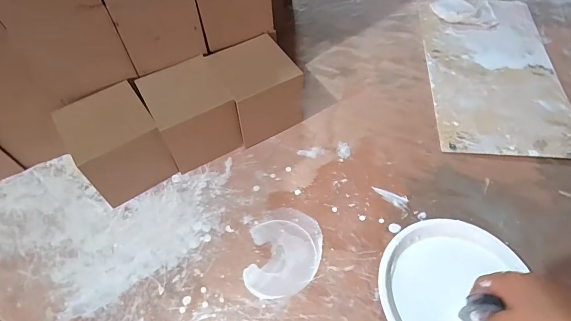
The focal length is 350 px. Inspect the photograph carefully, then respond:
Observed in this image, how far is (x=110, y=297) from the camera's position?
452 mm

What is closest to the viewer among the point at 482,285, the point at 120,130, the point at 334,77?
the point at 482,285

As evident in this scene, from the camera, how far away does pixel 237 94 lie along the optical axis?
49.8cm

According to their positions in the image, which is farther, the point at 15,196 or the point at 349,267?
the point at 15,196

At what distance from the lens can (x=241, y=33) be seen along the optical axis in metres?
0.551

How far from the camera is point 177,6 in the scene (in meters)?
0.475

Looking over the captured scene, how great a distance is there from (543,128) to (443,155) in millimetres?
174

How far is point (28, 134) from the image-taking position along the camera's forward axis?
0.510 meters

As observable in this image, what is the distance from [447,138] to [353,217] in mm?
214

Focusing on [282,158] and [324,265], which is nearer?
[324,265]

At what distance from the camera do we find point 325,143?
1.899 ft

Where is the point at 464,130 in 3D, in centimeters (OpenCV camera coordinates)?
(29.5, -4.8, 57.8)

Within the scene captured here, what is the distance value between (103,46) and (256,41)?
218mm

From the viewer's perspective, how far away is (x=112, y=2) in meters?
0.435

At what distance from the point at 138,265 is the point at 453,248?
41.1cm

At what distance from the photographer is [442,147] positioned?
1.852 feet

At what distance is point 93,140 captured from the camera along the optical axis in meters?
0.456

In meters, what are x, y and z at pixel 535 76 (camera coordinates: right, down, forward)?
(0.463, -0.156, 0.652)

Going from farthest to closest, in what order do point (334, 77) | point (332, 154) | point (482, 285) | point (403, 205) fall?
point (334, 77) → point (332, 154) → point (403, 205) → point (482, 285)

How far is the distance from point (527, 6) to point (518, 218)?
52.5cm

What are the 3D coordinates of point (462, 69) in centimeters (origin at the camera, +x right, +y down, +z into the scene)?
(33.0, -16.9, 65.7)

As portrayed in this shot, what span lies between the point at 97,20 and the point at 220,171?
0.260m
